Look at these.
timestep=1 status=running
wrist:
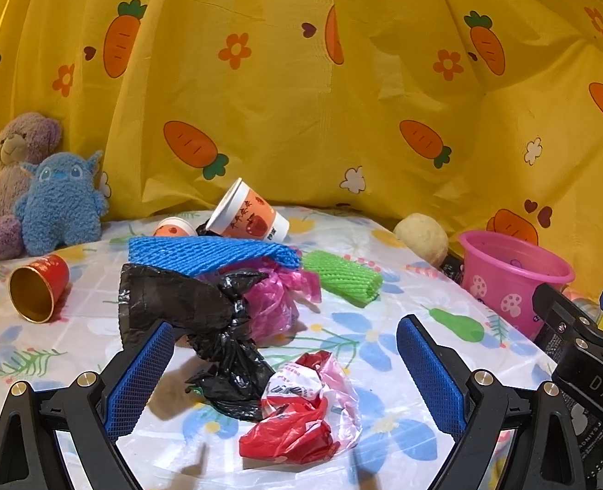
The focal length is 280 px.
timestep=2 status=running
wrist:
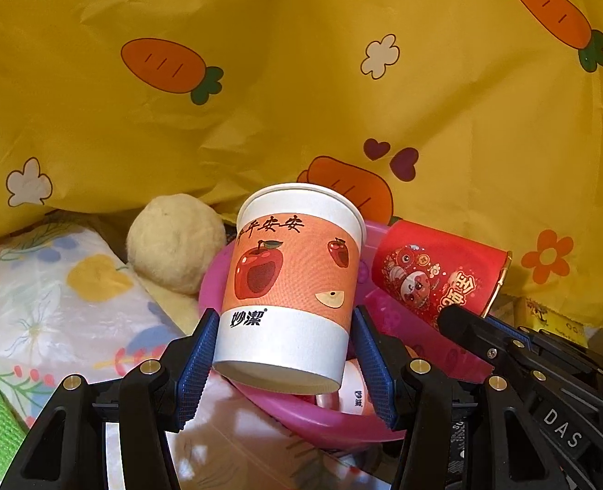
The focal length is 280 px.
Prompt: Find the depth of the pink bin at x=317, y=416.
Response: Maybe 4.7 inches.

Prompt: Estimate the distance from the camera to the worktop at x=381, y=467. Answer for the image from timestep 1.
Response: It's 5.9 inches away.

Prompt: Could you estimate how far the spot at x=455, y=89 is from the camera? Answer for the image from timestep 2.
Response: It's roughly 10.6 inches from the lens.

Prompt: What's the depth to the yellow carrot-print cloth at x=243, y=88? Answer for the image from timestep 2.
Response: Maybe 15.9 inches.

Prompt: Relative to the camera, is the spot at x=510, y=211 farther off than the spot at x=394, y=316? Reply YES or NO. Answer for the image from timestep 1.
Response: YES

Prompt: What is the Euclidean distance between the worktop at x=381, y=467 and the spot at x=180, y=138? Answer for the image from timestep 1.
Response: Roughly 24.5 inches in a straight line.

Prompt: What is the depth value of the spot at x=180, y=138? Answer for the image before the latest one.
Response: It's about 20.6 inches away.

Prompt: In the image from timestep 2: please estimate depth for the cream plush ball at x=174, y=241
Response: Approximately 12.3 inches.

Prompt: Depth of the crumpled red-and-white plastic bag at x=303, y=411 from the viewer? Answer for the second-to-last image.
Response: About 6.0 inches.

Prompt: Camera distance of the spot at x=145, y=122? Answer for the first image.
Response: The camera is 16.4 inches from the spot at x=145, y=122.

